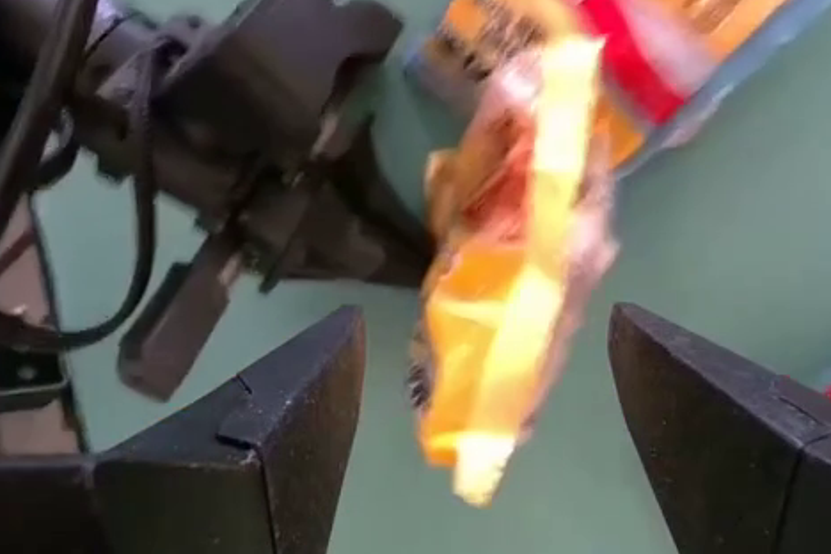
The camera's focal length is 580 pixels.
> How far does the arm still need to advance before the fingertips are even with the packet at <553, 185>?
A: 38 mm
B: 20 mm
A
> Find the left/right offset of the packet at <553, 185> relative to the tips of the gripper. A rough figure will do.
Right by 14 mm.
> Seen from my wrist camera, is the packet at <553, 185> above or below my line, and how far? A rough figure will do.
Up by 20 mm.
